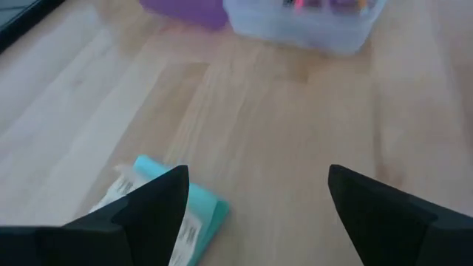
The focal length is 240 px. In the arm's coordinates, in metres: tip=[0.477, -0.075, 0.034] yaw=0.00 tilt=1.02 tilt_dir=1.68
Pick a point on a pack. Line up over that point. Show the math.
Pack: at (201, 206)
Where the gripper would land: (267, 208)
Error right in the picture ≈ -0.036 m
Error up in the picture ≈ -0.002 m
Picture right, in the arm's axes = (cos(yaw), sin(yaw)) = (cos(0.00), sin(0.00)) = (1.000, 0.000)
Picture up, in the arm's axes = (-sin(yaw), cos(yaw)) = (0.000, 1.000)
Move = error right × picture right + error up × picture up = -0.036 × (1.000, 0.000) + (-0.002) × (0.000, 1.000) = (-0.036, -0.002) m
New position = tip + move = (0.477, -0.075) + (-0.036, -0.002) = (0.441, -0.077) m
Length of the move = √((-0.036)² + (-0.002)²) = 0.036 m
Lined up to begin with (within 0.02 m)? 0.036 ≥ 0.02, so no
